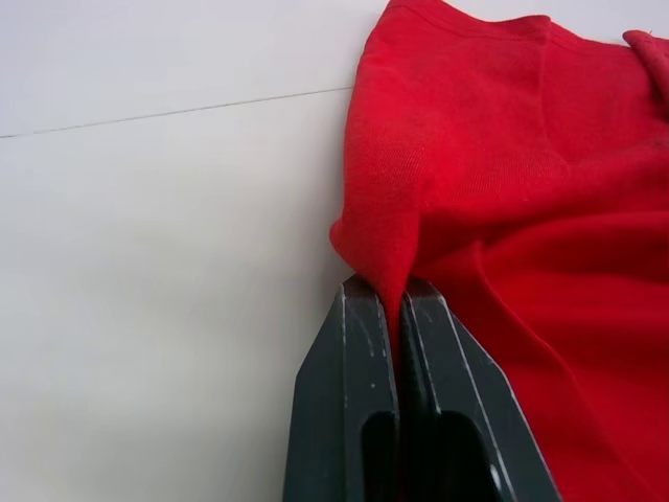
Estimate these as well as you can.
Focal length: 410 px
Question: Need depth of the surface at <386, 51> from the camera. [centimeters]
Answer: ~17.5 centimeters.

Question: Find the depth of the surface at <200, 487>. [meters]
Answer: ~0.078 meters.

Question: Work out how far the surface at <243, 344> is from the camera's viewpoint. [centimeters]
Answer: ~9.7 centimeters.

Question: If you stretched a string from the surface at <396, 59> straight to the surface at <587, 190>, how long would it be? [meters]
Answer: ~0.095 meters.

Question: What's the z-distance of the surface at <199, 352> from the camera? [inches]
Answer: ~3.8 inches.

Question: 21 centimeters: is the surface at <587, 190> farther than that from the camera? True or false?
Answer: False.

